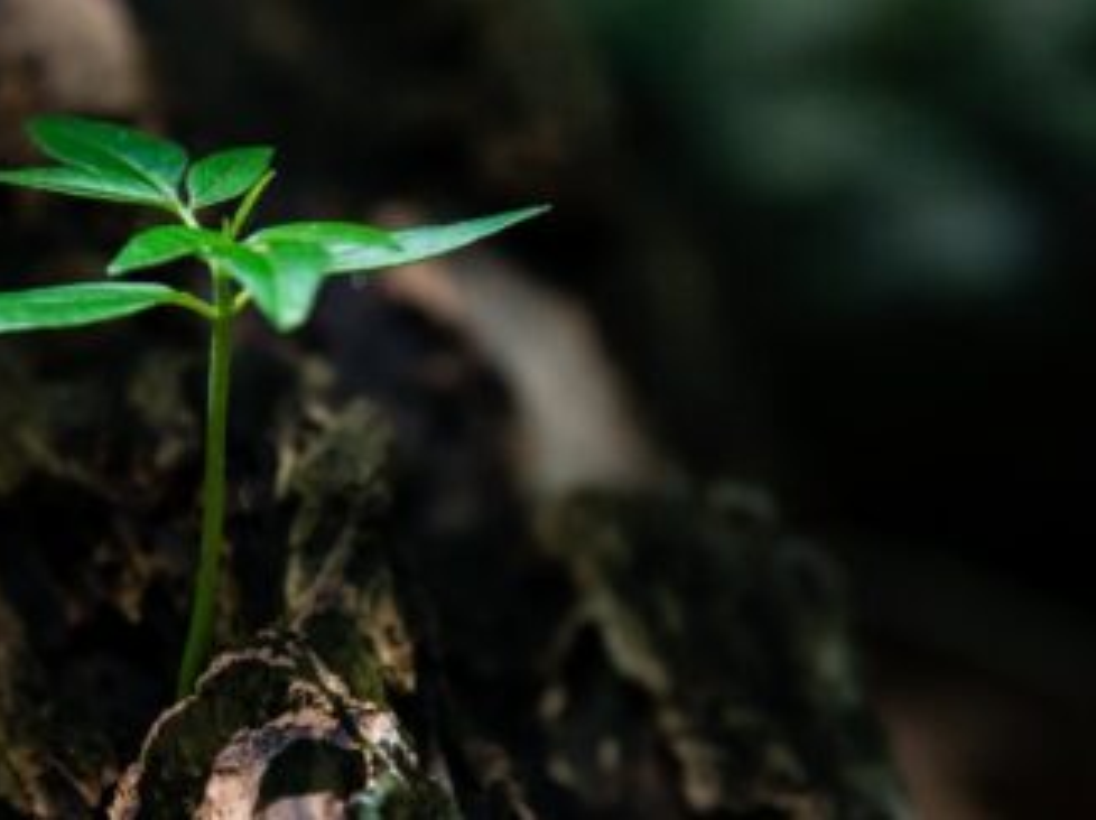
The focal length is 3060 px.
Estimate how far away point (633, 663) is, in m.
0.40
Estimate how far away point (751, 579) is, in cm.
41.9
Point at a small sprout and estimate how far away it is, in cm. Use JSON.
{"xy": [216, 247], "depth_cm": 28.4}
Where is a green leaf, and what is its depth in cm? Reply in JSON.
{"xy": [42, 307], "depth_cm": 28.7}
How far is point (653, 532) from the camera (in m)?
0.42
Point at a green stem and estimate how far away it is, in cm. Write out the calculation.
Position in the image: (210, 488)
Edges: (189, 693), (223, 273)
Size in the image = √((223 − 189)² + (693 − 273)²) = 421 px
Physical size ≈ 4.3 cm
Distance = focal length × physical size / size in the image = 3060 × 4.3 / 421 = 31.3 cm
